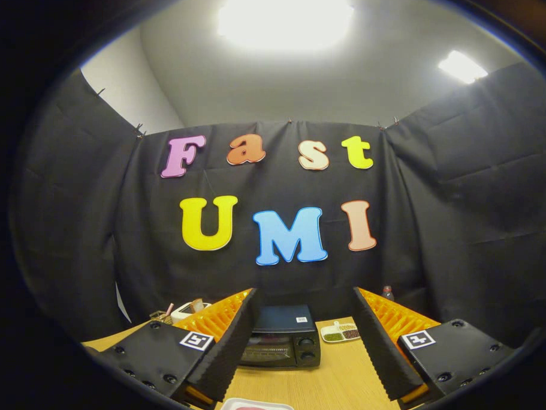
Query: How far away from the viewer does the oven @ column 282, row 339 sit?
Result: 14.3 inches
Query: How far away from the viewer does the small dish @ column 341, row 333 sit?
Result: 22.8 inches
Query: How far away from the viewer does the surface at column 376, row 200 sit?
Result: 39.5 inches
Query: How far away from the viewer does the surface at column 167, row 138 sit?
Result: 45.7 inches
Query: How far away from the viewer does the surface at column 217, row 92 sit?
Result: 80.9 inches
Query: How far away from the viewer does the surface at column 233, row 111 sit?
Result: 92.4 inches
